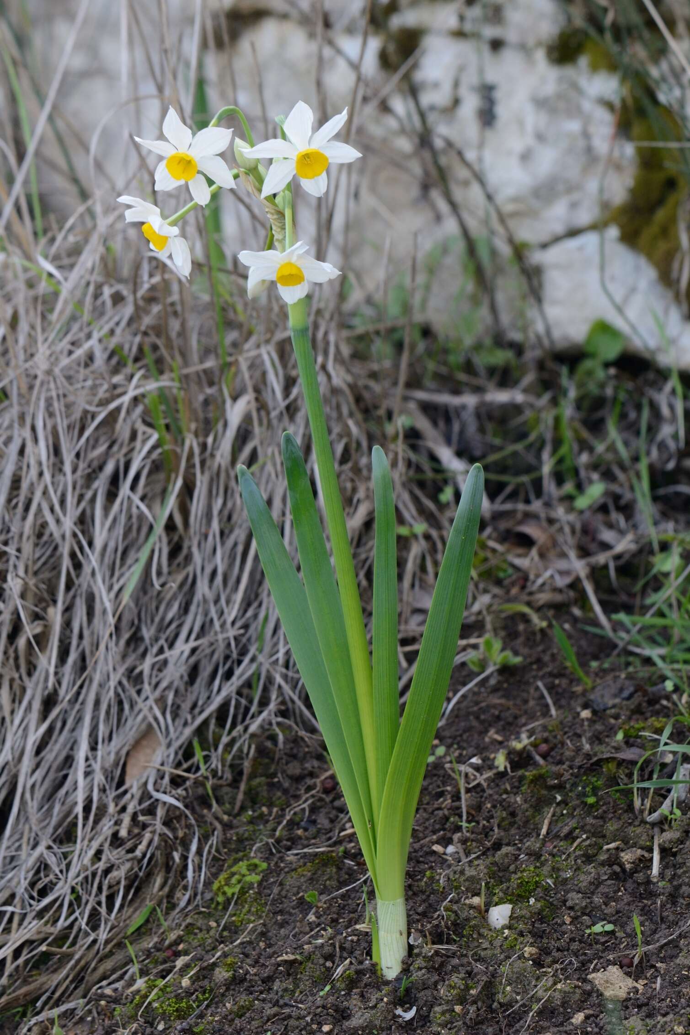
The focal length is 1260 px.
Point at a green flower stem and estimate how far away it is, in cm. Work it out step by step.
Pixel: (337, 524)
Endpoints: (286, 198), (373, 813)
Span in the image = √((373 - 286)² + (813 - 198)²) = 621 px
True span ≈ 23.4 cm
Depth = focal length · true span / span in the image = 1260 · 23.4 / 621 = 47.5 cm
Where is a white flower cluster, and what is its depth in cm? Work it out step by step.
Pixel: (209, 164)
Endpoints: (118, 198), (360, 156)
Span in the image = √((360 - 118)² + (198 - 156)²) = 246 px
True span ≈ 8.5 cm
Depth = focal length · true span / span in the image = 1260 · 8.5 / 246 = 43.5 cm
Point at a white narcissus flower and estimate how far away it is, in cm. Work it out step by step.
Pixel: (303, 152)
Endpoints: (264, 180), (347, 117)
Span in the image = √((347 - 264)² + (180 - 117)²) = 104 px
True span ≈ 3.6 cm
Depth = focal length · true span / span in the image = 1260 · 3.6 / 104 = 43.6 cm
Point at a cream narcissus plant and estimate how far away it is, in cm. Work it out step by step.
Pixel: (324, 573)
Endpoints: (231, 108), (398, 971)
Span in the image = √((398 - 231)² + (971 - 108)²) = 879 px
True span ≈ 33.4 cm
Depth = focal length · true span / span in the image = 1260 · 33.4 / 879 = 47.9 cm
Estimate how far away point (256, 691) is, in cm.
64.6
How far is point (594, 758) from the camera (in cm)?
56.7
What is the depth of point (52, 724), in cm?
63.4
